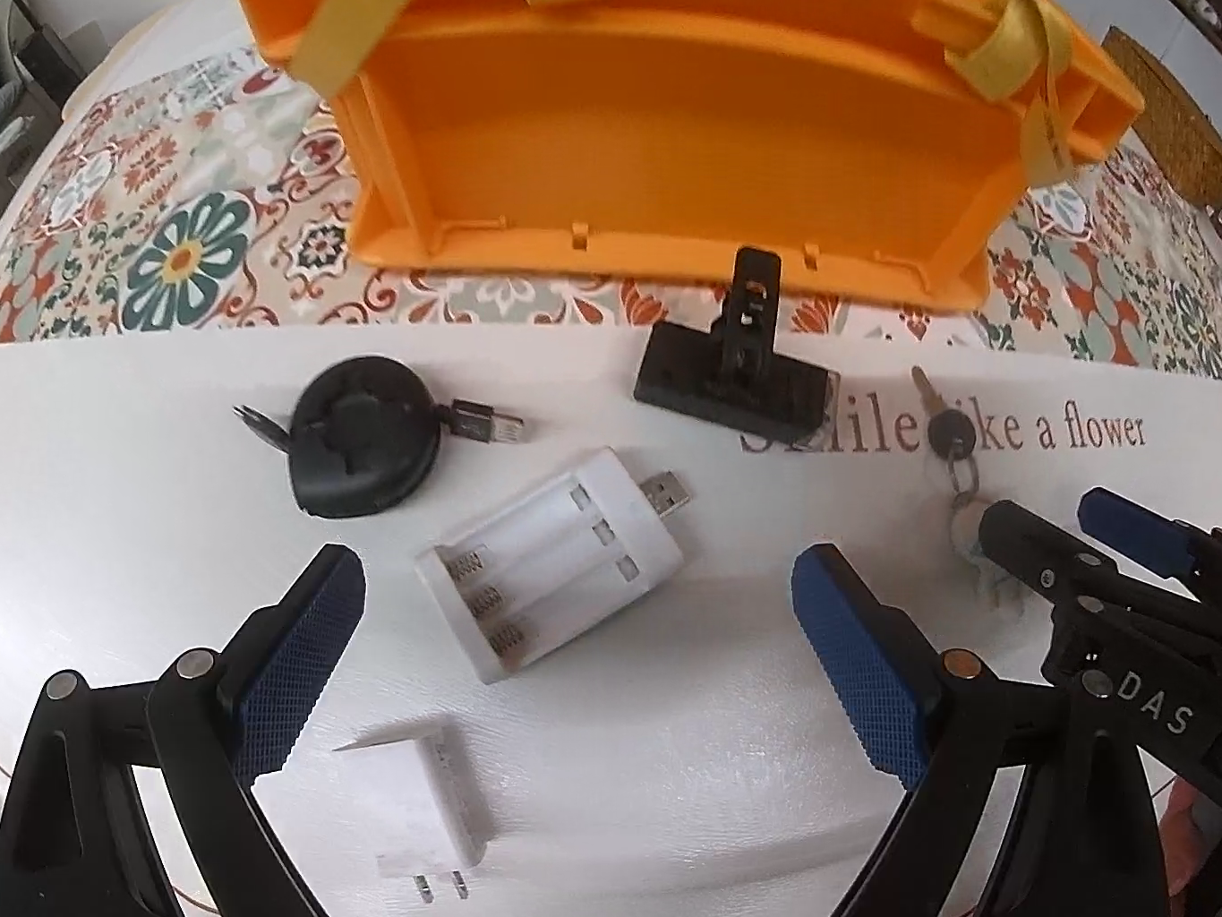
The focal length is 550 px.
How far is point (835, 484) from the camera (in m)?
0.19
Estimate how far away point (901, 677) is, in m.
0.06
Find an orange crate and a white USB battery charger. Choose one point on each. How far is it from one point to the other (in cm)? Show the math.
Orange crate: at (761, 85), depth ≈ 13.7 cm
White USB battery charger: at (582, 546), depth ≈ 17.5 cm
Gap in the image plane ≈ 15.0 cm
Depth gap = 17.5 − 13.7 = 3.8 cm
Straight-line distance = √(gap in the image plane² + depth gap²) = √(15.0² + 3.8²) = 15.5 cm
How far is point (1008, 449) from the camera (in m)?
0.19
